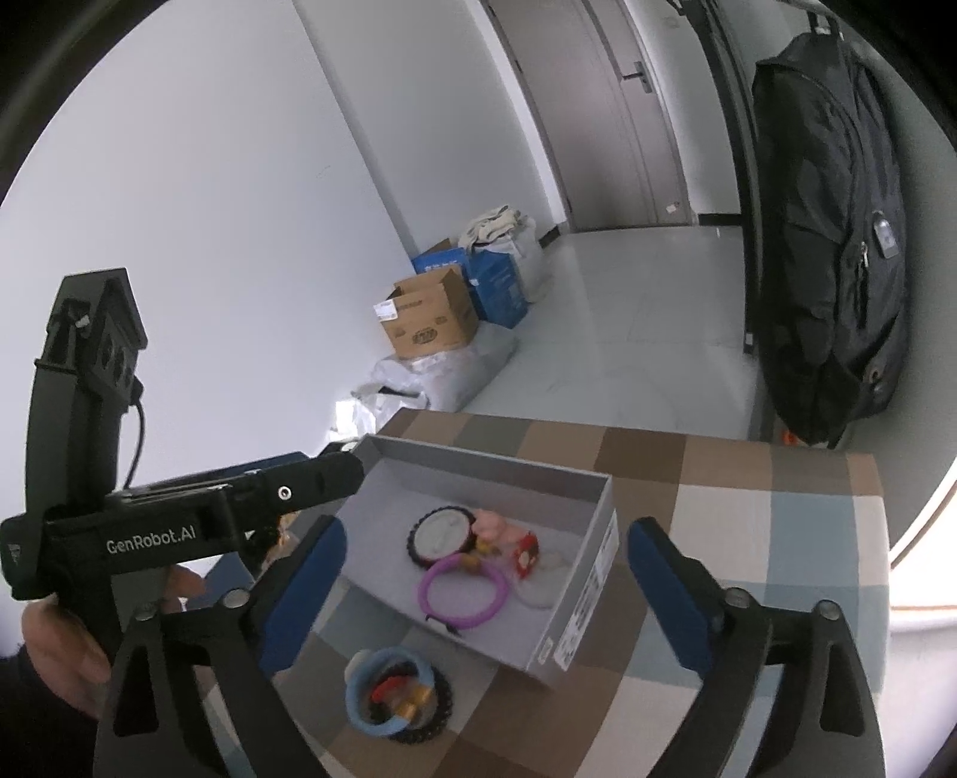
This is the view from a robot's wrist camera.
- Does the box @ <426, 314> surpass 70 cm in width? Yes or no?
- no
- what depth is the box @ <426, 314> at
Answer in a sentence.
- From the lens, the box @ <426, 314> is about 1.074 m away.
